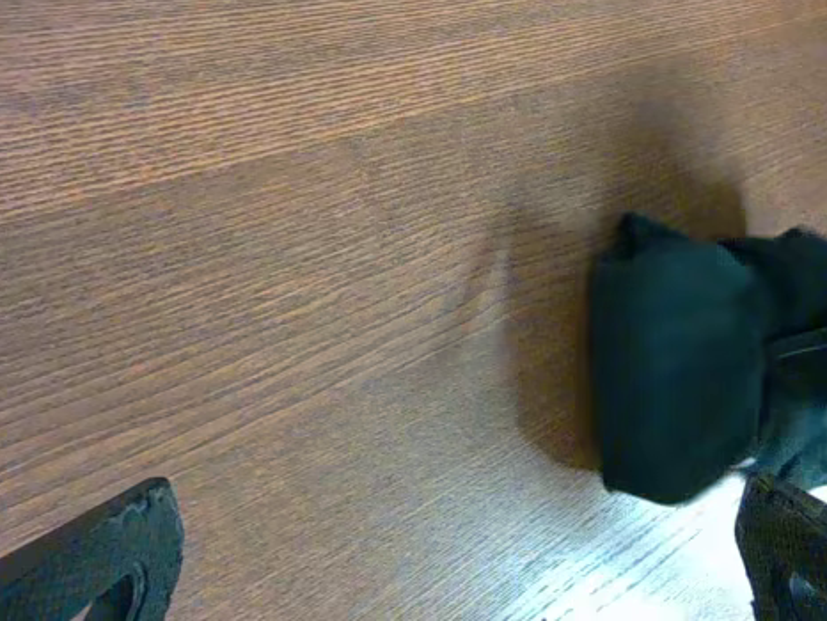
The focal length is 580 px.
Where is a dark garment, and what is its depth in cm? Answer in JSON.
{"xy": [696, 300], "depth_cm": 29.6}
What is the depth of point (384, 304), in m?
0.256
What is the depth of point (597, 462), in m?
0.305
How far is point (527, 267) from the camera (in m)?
0.294
